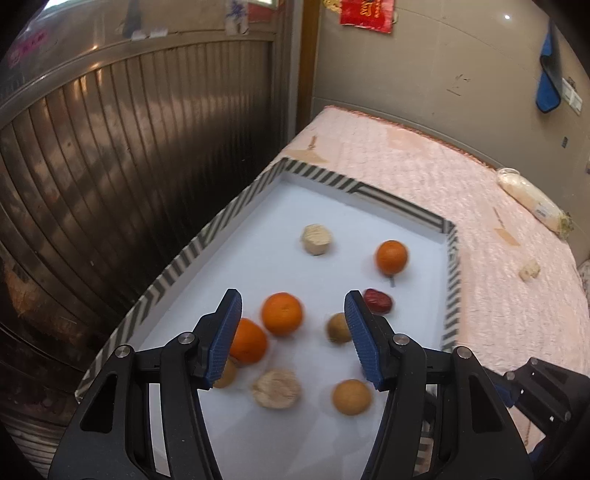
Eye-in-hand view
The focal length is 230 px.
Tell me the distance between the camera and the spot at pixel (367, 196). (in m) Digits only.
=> 0.247
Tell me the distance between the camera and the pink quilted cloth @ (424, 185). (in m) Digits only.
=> 0.323
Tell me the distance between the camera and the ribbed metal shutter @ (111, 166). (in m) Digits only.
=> 0.198
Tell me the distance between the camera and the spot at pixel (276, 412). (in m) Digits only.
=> 0.125
